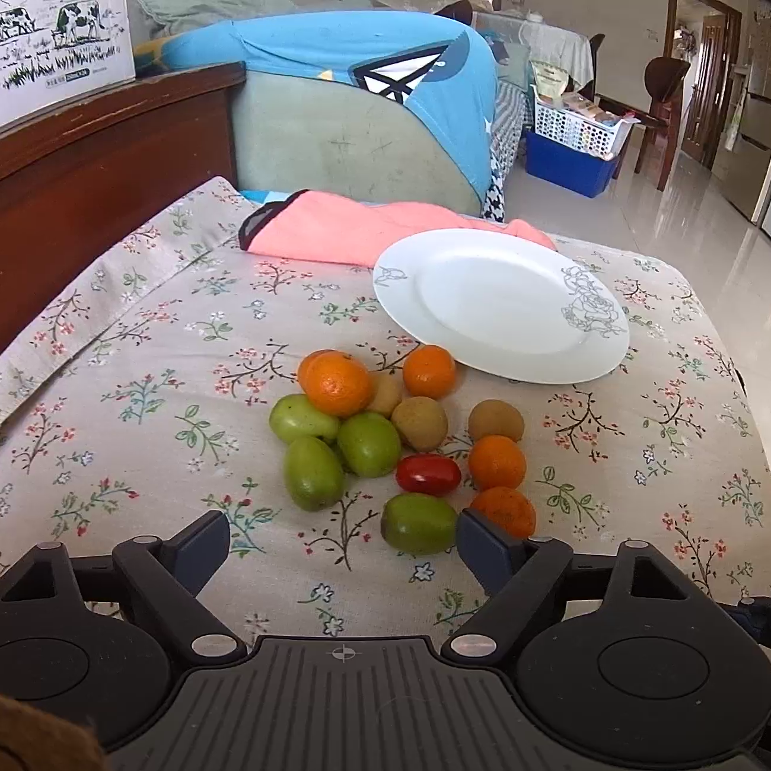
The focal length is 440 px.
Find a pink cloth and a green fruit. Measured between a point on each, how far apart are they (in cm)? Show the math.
Pink cloth: pixel (345, 235), depth: about 36.4 cm
Green fruit: pixel (419, 523), depth: about 18.1 cm
Gap across the image: about 20.2 cm
Depth gap = 36.4 - 18.1 = 18.3 cm
Straight-line distance = sqrt(gap across the image^2 + depth gap^2) = sqrt(20.2^2 + 18.3^2) = 27.3 cm
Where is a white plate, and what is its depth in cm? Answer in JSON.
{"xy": [499, 309], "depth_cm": 31.5}
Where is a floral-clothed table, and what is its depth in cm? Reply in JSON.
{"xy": [108, 368], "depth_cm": 28.1}
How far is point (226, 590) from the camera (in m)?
0.18
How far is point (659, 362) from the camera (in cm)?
29.0
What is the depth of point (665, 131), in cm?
149.8
